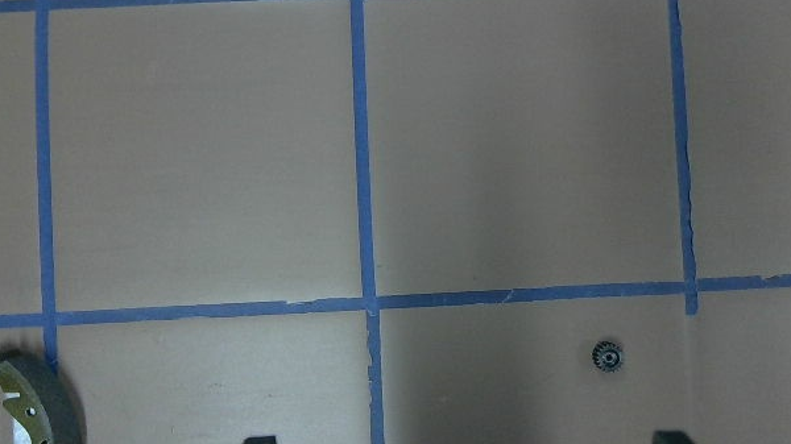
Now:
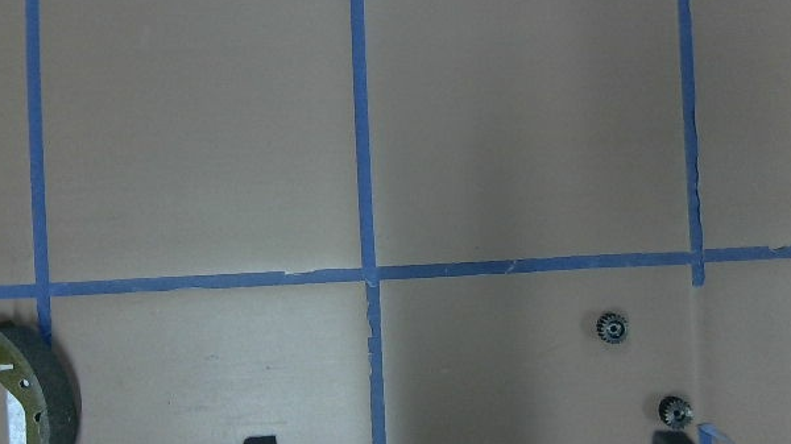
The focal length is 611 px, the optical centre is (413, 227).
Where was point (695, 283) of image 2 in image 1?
[689, 313]
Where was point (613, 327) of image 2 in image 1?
[609, 356]
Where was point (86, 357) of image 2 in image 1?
[91, 385]
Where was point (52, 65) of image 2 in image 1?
[60, 99]
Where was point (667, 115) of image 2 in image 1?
[660, 148]
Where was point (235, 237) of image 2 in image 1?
[238, 267]
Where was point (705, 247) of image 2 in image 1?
[699, 276]
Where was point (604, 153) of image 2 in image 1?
[599, 185]
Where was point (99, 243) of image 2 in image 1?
[105, 273]
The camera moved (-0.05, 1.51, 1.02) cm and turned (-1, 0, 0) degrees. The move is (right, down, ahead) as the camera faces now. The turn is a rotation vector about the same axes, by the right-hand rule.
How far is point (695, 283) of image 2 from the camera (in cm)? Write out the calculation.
In image 1: (689, 313)
Lens distortion: small
With the camera's turn undone = (689, 313) rotated by (1, 0, 0) degrees = (688, 302)
Parallax in y = 302 - 283 = 19 px
Pixels from centre = 302 - 227 = 75 px
Depth = (focal length · move down - pixels from centre · move ahead) / parallax = (611 · 1.51 - 75 · 1.02) / 19 = (922.61 - 76.5) / 19 = 846.11 / 19 = 44.5 cm
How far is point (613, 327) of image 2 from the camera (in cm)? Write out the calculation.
In image 1: (609, 356)
Lens distortion: small
With the camera's turn undone = (609, 356) rotated by (1, 0, 0) degrees = (608, 345)
Parallax in y = 345 - 327 = 18 px
Pixels from centre = 345 - 227 = 118 px
Depth = (focal length · move down - pixels from centre · move ahead) / parallax = (611 · 1.51 - 118 · 1.02) / 18 = (922.61 - 120.36) / 18 = 802.25 / 18 = 44.6 cm
